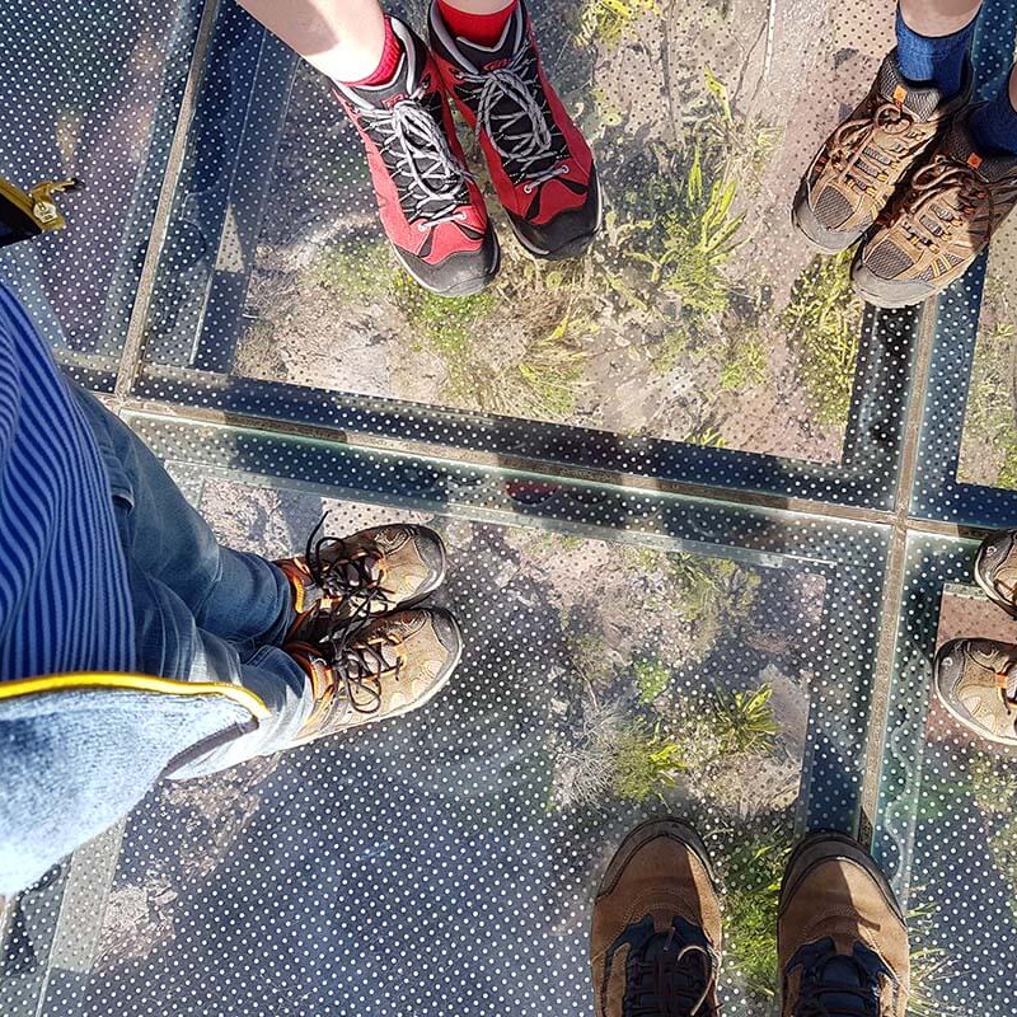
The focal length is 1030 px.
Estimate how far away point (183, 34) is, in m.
0.983
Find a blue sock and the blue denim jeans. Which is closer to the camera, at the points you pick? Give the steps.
Blue sock: pixel (1008, 129), depth ≈ 85.4 cm
Blue denim jeans: pixel (200, 596), depth ≈ 72.9 cm
Compare the depths: 72.9 < 85.4
Closer: blue denim jeans
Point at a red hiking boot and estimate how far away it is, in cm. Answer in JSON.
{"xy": [421, 174], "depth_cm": 88.2}
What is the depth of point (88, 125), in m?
0.975
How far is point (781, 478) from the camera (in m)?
0.952
